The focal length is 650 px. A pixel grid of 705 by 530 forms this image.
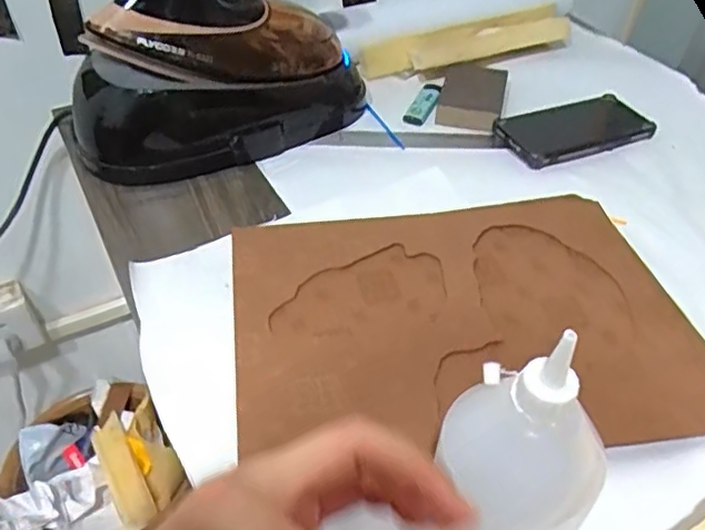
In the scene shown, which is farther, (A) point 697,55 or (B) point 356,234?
(A) point 697,55

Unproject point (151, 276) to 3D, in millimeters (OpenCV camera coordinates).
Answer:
(-167, 10, 545)

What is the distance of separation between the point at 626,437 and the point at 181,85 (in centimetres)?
46.7

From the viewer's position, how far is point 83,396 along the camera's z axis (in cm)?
97.7

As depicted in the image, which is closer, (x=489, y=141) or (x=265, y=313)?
(x=265, y=313)

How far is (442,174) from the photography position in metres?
0.65

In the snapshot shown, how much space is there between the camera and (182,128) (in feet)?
2.20

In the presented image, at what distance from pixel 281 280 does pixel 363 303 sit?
0.231 feet

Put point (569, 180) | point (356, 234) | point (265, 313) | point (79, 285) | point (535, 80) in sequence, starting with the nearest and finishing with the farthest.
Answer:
point (265, 313) < point (356, 234) < point (569, 180) < point (535, 80) < point (79, 285)

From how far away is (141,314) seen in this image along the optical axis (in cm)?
52.2

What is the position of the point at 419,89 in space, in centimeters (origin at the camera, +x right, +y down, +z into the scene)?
(7.8, -20.2, 75.5)

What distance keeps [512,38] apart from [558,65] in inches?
2.63

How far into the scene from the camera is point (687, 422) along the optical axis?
1.497 feet

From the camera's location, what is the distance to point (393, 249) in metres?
0.55

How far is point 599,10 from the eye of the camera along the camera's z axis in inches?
40.28

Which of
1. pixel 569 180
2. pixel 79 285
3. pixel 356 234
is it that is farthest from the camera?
pixel 79 285

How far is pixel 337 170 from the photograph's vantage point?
0.64 metres

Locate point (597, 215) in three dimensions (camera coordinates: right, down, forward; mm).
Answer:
(223, -45, 594)

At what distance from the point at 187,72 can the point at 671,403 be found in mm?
492

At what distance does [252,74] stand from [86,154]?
180mm

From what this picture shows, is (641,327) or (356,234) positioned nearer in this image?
(641,327)

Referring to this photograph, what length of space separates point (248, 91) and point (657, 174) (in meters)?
0.43

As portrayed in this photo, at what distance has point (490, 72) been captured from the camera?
76.5 cm
